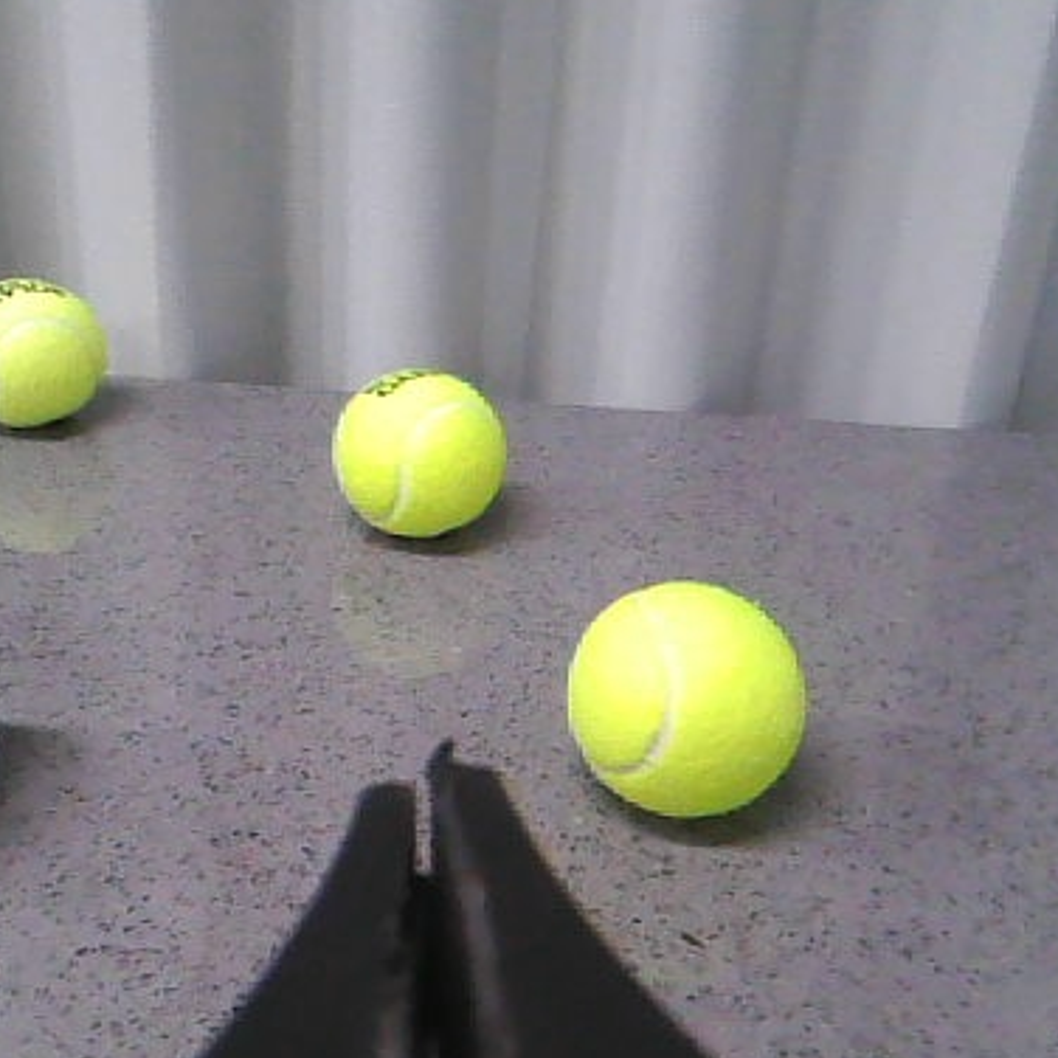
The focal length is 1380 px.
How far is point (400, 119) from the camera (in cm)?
64.7
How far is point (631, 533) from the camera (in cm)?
56.9
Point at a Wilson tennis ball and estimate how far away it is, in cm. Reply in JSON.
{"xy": [420, 440], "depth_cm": 52.1}
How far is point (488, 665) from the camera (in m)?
0.474
